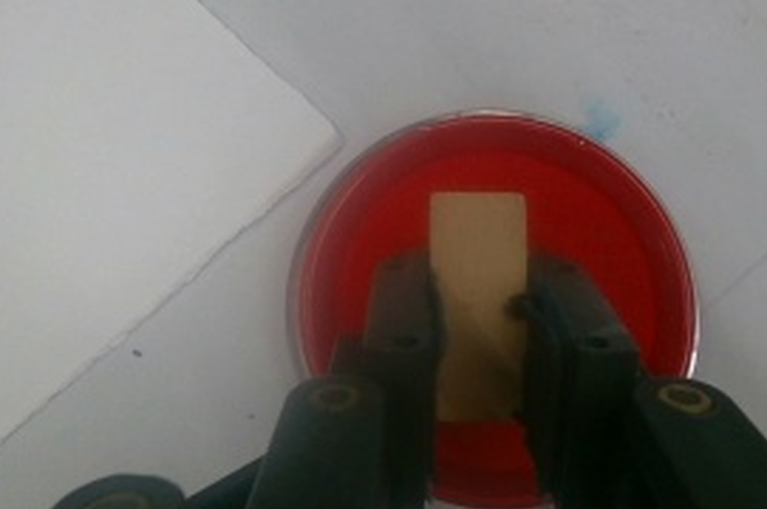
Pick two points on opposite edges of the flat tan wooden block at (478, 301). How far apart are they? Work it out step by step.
Actual size ≈ 3.4 cm
Endpoints: (478, 193), (478, 419)
Size in the image = 419 - 193 = 226 px
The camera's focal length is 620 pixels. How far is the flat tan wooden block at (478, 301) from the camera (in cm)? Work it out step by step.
Distance from the camera = focal length × actual size / size in the image = 620 × 3.4 / 226 = 9.3 cm
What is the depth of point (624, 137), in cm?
13.9
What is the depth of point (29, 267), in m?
0.127
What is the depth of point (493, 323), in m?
0.093
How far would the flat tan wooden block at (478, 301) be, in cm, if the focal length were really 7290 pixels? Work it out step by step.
Distance from the camera = focal length × actual size / size in the image = 7290 × 3.4 / 226 = 109.7 cm
